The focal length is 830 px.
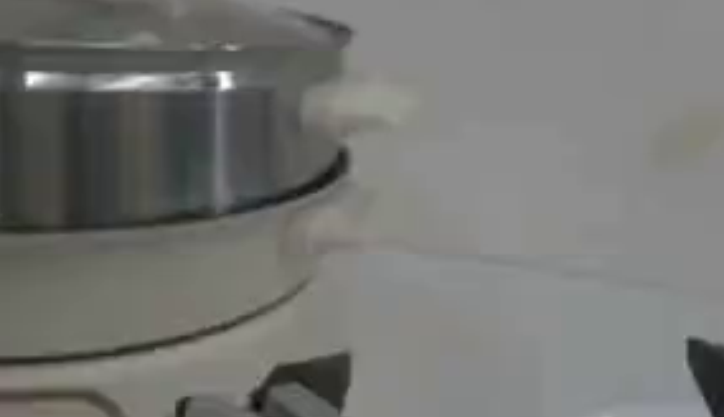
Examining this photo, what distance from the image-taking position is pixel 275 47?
0.373 meters

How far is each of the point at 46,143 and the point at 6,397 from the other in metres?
0.111

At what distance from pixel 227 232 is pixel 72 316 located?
6.9 cm

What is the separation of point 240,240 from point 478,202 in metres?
0.385

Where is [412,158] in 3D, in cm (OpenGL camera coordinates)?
(4.7, 4.5, -74.3)

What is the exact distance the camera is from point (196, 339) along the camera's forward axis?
39.4cm

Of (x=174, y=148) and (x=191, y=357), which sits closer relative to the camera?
(x=174, y=148)

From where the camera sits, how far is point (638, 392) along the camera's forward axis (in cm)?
53.5

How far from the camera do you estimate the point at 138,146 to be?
34.4 centimetres

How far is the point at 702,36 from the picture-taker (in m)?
0.636

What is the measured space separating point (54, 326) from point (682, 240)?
20.27 inches

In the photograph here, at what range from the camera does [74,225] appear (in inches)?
13.54

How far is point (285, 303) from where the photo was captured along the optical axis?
433mm

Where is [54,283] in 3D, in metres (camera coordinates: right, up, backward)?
(-0.120, -0.029, -0.352)

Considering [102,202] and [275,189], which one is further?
[275,189]

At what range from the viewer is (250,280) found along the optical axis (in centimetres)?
40.1

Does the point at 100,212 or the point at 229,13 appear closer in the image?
the point at 100,212

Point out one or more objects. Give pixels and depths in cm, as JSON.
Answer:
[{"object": "steamer", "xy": [11, 141], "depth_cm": 32.9}]
